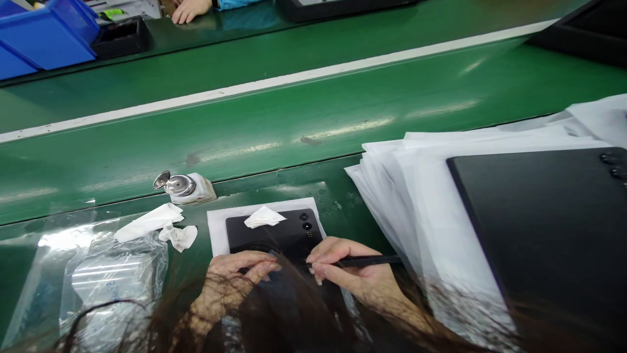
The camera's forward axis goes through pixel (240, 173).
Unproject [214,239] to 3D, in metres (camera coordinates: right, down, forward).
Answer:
(-0.045, 0.154, 0.273)

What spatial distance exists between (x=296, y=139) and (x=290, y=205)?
19.2 centimetres

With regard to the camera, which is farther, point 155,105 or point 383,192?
point 155,105

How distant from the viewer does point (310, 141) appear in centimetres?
33.9

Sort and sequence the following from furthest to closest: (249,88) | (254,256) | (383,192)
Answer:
1. (249,88)
2. (383,192)
3. (254,256)

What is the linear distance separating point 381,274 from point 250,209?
0.189m

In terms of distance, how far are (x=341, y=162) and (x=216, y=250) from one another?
318 millimetres

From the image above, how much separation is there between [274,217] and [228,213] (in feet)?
0.269

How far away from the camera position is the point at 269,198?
0.970 ft

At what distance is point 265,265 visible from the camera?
0.209 metres

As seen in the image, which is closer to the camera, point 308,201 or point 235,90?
point 308,201

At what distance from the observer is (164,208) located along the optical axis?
302mm

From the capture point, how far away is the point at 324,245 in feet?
0.660

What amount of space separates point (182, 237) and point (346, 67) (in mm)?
666

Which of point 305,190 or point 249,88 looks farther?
point 249,88

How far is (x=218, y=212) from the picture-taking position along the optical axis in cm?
28.6

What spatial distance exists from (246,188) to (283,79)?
1.318 ft

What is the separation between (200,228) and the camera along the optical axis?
0.292 metres

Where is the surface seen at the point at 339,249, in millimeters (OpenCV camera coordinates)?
(117, 119, 183)

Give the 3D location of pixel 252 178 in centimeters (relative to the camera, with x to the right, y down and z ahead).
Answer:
(2.3, 1.5, 31.2)

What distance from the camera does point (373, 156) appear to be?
0.253m

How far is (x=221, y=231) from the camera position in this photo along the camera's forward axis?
274mm

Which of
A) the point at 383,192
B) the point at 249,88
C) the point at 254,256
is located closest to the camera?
the point at 254,256
